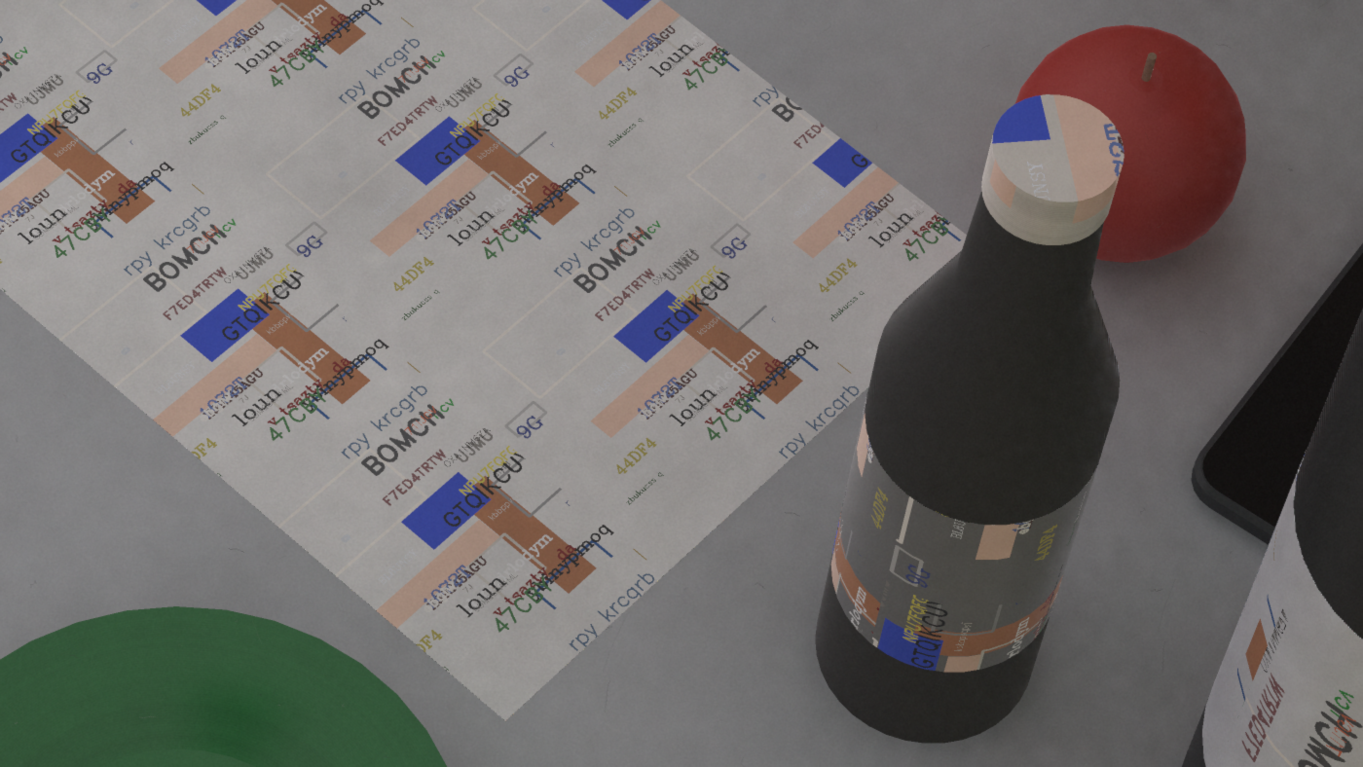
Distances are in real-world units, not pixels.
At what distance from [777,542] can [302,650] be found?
0.140m

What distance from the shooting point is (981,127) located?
1.219 metres

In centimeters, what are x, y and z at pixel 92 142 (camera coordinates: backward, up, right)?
(-119.0, 7.0, -17.0)

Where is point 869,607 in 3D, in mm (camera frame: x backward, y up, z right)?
(-1064, -58, 49)

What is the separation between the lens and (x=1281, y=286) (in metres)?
1.197

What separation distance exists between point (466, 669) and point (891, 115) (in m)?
0.227

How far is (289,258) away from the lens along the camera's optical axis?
3.851 ft

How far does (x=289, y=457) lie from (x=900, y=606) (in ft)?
0.619

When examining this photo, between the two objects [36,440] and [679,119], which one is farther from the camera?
[679,119]

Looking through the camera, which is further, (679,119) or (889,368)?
(679,119)

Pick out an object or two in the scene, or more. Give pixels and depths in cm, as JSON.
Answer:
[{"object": "bottle", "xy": [978, 444], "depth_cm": 98.5}]

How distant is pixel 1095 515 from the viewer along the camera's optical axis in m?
1.149

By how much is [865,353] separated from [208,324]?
0.186m

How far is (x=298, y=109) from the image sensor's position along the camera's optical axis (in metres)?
1.202

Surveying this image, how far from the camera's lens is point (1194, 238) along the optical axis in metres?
1.173

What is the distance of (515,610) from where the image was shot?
111.8cm

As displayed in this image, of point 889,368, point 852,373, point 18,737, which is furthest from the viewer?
point 852,373

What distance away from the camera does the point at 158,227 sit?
3.858ft
